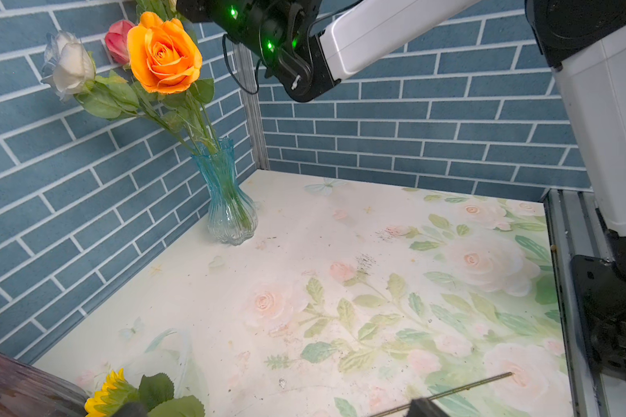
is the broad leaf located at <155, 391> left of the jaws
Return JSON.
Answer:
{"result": true}
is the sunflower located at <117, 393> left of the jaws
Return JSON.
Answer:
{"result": true}
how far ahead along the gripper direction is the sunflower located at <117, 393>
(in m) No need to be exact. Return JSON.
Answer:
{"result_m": 0.16}
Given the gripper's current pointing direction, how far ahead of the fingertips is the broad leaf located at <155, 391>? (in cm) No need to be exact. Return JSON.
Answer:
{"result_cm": 18}
